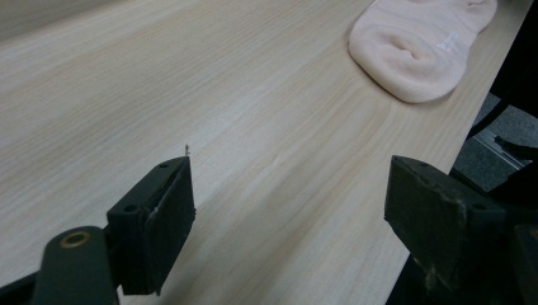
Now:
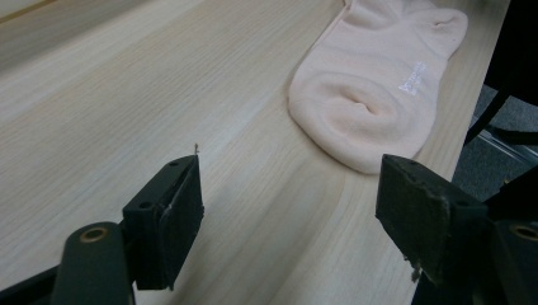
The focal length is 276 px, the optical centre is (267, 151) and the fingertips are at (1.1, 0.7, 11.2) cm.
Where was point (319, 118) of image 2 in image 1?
[374, 56]
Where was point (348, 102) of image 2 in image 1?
[396, 49]
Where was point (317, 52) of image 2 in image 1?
[372, 12]
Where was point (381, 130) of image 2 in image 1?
[422, 70]
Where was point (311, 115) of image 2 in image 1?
[368, 52]
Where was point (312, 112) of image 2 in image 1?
[369, 51]
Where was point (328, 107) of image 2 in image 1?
[381, 50]
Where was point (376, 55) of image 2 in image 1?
[419, 20]
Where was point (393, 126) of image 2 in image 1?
[433, 68]
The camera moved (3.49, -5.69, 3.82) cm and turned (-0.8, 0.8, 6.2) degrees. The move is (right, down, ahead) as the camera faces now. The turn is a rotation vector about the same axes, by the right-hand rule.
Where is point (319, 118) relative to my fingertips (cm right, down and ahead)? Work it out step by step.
In image 1: (374, 56)
Lens distortion: small
Corrected for the turn = (374, 56) rotated by (0.8, -0.8, -6.2) degrees = (359, 41)
Shift in y = 41 - 118 = -77 px
Pixels from centre = 41 - 151 = -110 px
Depth = (focal length · move down - pixels from centre · move ahead) / shift = (276 · (-5.69) - (-110) · 3.82) / (-77) = (-1570.44 - (-420.2)) / (-77) = -1150.24 / (-77) = 14.9 cm
Right of the camera = (x - centre x) · depth / focal length = (319 - 267) · 14.9 / 276 = 2.8 cm
Down from the camera = (y - centre y) · depth / focal length = (118 - 151) · 14.9 / 276 = -1.8 cm
Offset = (right, down, depth) - fingertips = (2.8, -1.8, 14.9) - (1.1, 0.7, 11.2) = (1.7, -2.5, 3.7) cm
If I closed now, would that point be between the fingertips? no
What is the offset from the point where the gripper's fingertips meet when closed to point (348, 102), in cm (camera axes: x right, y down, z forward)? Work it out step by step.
In image 1: (396, 49)
Lens distortion: small
Corrected for the turn = (396, 49) rotated by (0.8, -0.8, -6.2) degrees = (380, 32)
Shift in y = 32 - 102 = -70 px
Pixels from centre = 32 - 151 = -119 px
Depth = (focal length · move down - pixels from centre · move ahead) / shift = (276 · (-5.69) - (-119) · 3.82) / (-70) = (-1570.44 - (-454.58)) / (-70) = -1115.86 / (-70) = 15.9 cm
Right of the camera = (x - centre x) · depth / focal length = (348 - 267) · 15.9 / 276 = 4.7 cm
Down from the camera = (y - centre y) · depth / focal length = (102 - 151) · 15.9 / 276 = -2.8 cm
Offset = (right, down, depth) - fingertips = (4.7, -2.8, 15.9) - (1.1, 0.7, 11.2) = (3.6, -3.5, 4.7) cm
If I closed now, would that point be between the fingertips? no
